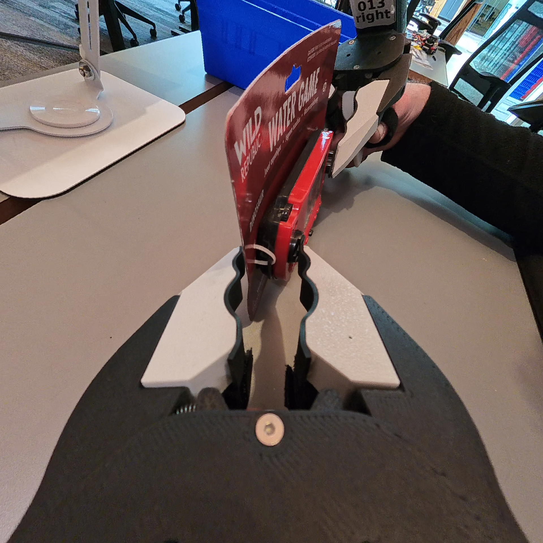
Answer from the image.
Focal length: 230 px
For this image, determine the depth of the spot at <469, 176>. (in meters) 0.299 m
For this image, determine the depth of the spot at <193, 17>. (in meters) 2.176 m
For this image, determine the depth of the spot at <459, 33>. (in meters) 2.585 m
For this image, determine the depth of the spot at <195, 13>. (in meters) 2.157 m
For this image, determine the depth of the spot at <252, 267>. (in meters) 0.138 m
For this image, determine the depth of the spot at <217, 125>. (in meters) 0.324 m
